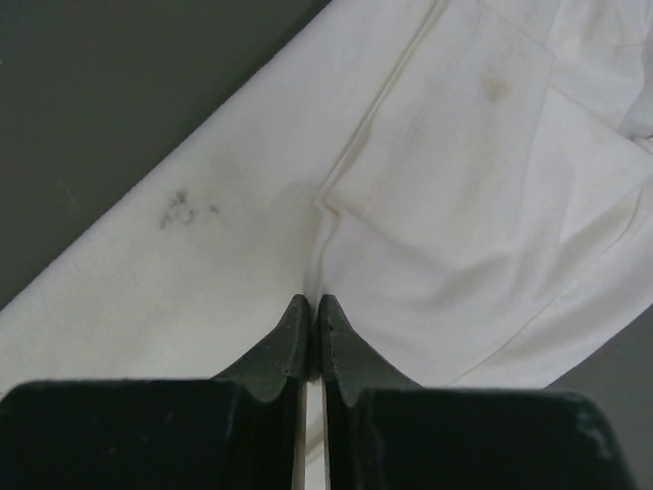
From where the camera sits, does the point at (283, 108) lie nearer than the point at (595, 347)? Yes or no?
Answer:
yes
From where the camera sits, does the point at (431, 242) lie nearer than the point at (652, 293)? Yes or no?
Answer:
yes
From where the camera sits, does the point at (116, 76) lie nearer than the point at (263, 317)? Yes or no?
Answer:
yes
